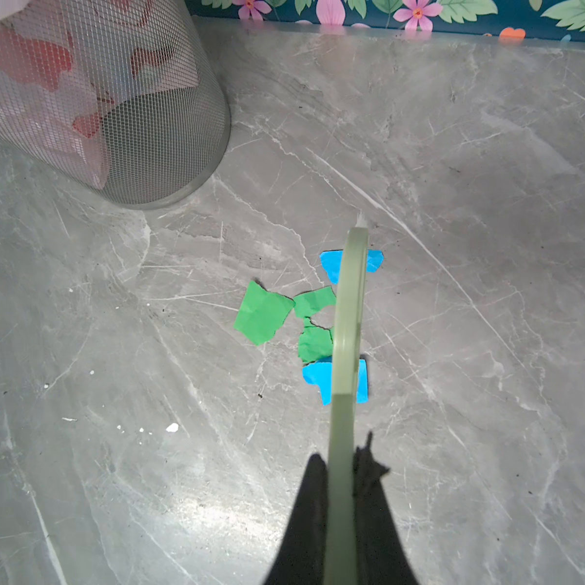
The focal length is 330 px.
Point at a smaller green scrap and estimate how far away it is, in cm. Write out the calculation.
Location: (266, 307)
Opposite edges: (250, 339), (272, 292)
Apparent size = sqrt((272 - 250)^2 + (339 - 292)^2) = 52 px
Real size ≈ 5.6 cm
Distance = focal length * real size / apparent size = 330 * 5.6 / 52 = 35.5 cm
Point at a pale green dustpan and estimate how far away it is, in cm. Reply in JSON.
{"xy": [347, 330], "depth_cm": 11.1}
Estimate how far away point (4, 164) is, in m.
0.469
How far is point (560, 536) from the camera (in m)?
0.297
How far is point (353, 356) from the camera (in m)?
0.112
